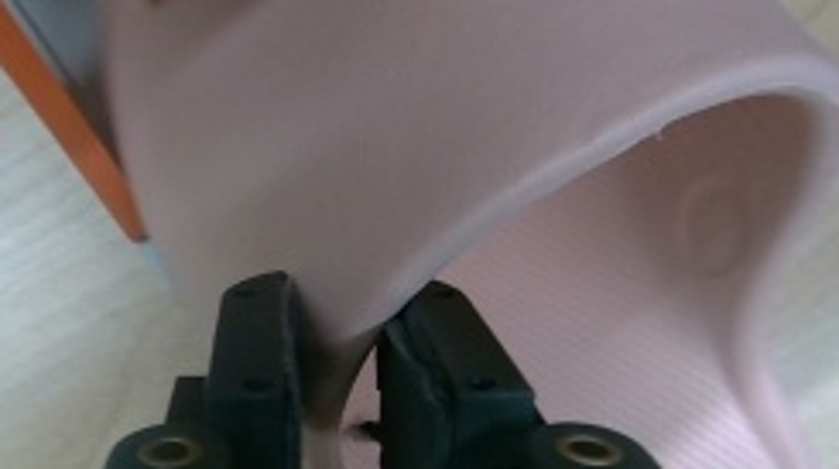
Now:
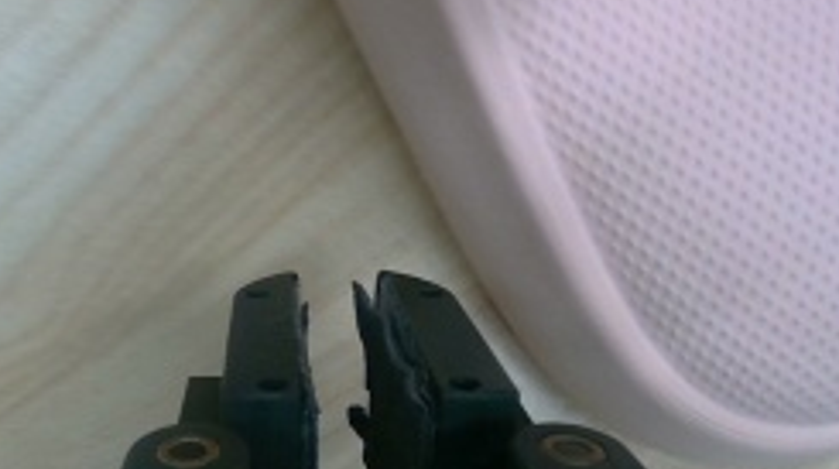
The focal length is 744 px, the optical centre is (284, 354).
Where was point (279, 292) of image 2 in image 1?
on the gripper
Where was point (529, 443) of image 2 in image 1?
on the gripper
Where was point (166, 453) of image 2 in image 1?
on the gripper
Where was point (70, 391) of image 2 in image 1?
out of view
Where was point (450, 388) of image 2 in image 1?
on the gripper
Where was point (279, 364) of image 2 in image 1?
on the gripper
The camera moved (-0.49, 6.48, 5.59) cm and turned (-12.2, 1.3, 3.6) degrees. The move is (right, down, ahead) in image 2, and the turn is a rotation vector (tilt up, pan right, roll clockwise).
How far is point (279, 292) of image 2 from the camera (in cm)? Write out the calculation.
Same point in image 1: it moves with the camera, so can't triangulate
Estimated depth ≈ 10.2 cm
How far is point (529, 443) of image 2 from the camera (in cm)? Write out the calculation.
Same point in image 1: it moves with the camera, so can't triangulate
Estimated depth ≈ 7.9 cm
